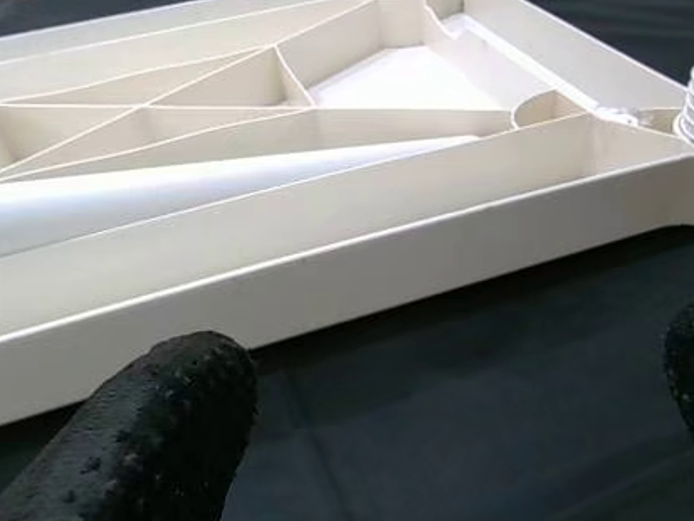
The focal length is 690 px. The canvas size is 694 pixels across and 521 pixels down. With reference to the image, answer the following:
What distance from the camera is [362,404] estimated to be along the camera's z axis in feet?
0.692

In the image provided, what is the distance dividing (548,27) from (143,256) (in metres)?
0.262

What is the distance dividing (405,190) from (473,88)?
158mm

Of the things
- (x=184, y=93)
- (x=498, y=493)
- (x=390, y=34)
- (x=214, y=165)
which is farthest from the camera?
(x=390, y=34)

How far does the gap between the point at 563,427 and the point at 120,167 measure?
0.673 ft

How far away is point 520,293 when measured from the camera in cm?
24.4

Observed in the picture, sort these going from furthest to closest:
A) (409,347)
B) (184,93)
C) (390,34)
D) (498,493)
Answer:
1. (390,34)
2. (184,93)
3. (409,347)
4. (498,493)

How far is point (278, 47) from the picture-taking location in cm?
39.0

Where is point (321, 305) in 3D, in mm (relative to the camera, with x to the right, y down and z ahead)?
(-8, 15, 233)

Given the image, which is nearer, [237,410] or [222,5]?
[237,410]

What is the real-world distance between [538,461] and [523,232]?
88 mm

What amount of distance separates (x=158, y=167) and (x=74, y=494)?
0.229m

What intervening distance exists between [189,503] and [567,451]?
136 millimetres

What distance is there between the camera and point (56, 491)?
0.063 metres

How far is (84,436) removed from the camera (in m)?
0.069

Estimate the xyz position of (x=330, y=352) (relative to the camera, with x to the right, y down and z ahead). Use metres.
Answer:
(-0.006, 0.031, 0.231)

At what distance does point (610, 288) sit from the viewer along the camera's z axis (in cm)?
23.8

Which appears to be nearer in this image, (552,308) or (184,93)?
(552,308)

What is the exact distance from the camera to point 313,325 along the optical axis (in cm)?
23.7

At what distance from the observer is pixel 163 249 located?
0.242m

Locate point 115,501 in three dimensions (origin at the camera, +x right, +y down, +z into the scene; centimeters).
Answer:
(-2.1, 2.2, 6.4)

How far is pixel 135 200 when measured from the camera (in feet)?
0.858

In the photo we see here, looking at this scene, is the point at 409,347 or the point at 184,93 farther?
the point at 184,93
